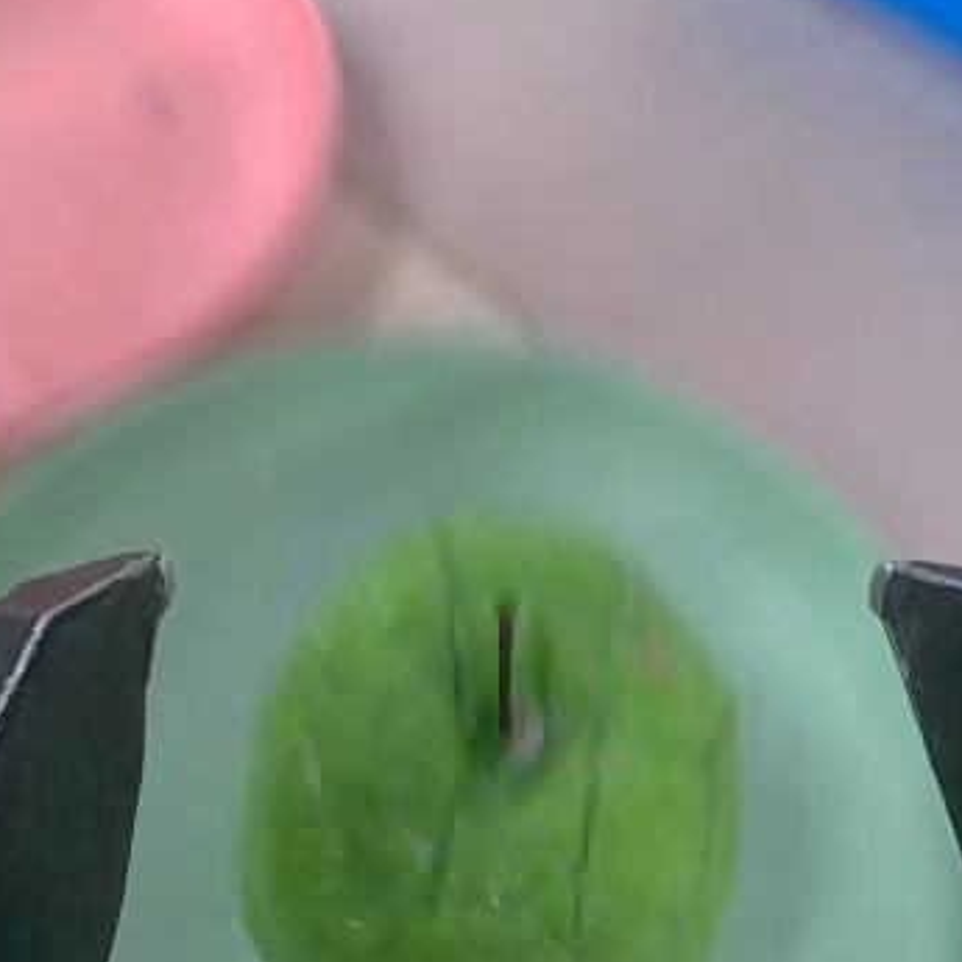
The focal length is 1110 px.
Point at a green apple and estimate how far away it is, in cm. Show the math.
Location: (494, 818)
Endpoints: (260, 721), (731, 878)
Span in the image = √((731 − 260)² + (878 − 721)²) = 496 px
Actual span ≈ 6.1 cm
Depth = focal length × actual span / span in the image = 1110 × 6.1 / 496 = 13.7 cm
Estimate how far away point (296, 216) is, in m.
0.236
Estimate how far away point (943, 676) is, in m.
0.093
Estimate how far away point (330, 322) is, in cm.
24.6
